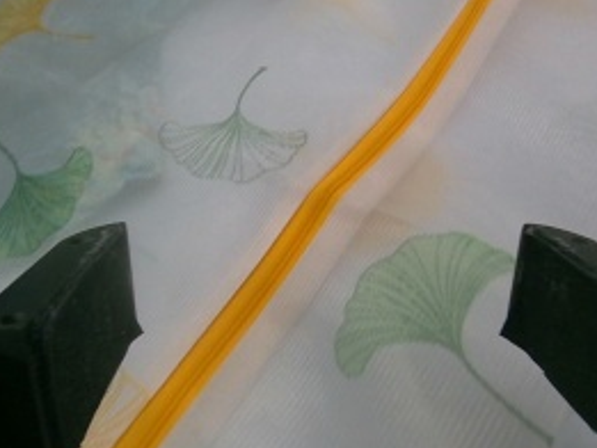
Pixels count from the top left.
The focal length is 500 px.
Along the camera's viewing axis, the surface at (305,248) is 16 cm out.
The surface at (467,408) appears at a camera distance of 12 cm.
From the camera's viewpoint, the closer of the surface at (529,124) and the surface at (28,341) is the surface at (28,341).
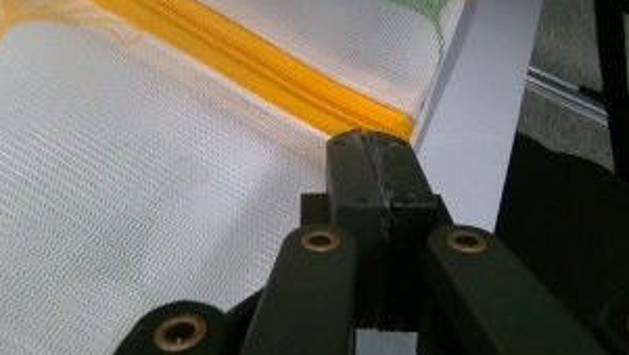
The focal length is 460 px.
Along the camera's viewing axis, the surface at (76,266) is 9 cm out.
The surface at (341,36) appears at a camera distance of 13 cm.
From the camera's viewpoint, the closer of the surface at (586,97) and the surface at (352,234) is the surface at (352,234).
